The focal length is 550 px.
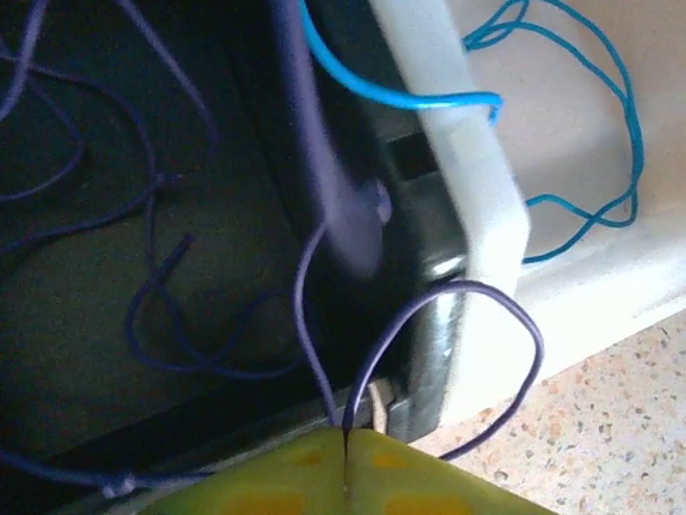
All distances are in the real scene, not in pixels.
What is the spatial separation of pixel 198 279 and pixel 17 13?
0.290 ft

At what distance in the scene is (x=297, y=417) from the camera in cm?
10.8

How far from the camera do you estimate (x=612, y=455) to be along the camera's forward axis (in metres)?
0.175

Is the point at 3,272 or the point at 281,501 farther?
the point at 3,272

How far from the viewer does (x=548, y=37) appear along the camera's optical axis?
188 mm

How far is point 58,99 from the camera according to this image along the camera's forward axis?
148 millimetres

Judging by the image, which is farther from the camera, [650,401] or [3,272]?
[650,401]

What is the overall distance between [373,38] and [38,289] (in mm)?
109

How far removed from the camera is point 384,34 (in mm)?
87

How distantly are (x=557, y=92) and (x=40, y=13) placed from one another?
0.161 meters

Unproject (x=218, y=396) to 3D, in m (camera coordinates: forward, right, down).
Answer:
(0.147, -0.034, 0.037)

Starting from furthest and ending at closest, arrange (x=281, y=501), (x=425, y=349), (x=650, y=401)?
(x=650, y=401), (x=425, y=349), (x=281, y=501)

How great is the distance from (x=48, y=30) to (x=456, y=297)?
0.135 metres

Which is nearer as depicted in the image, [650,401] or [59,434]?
[59,434]

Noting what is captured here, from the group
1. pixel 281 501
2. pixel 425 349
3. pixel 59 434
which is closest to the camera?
pixel 281 501

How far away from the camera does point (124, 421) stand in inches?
5.60

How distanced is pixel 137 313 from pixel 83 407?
0.027 meters

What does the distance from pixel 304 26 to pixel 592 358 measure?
145mm

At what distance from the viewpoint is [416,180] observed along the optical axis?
0.085 metres

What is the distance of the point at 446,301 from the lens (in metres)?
0.091

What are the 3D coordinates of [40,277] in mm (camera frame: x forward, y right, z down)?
(141, -79, 5)

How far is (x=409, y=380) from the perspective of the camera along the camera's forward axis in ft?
0.350

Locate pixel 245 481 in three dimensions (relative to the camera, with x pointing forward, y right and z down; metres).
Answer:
(0.072, -0.013, 0.030)
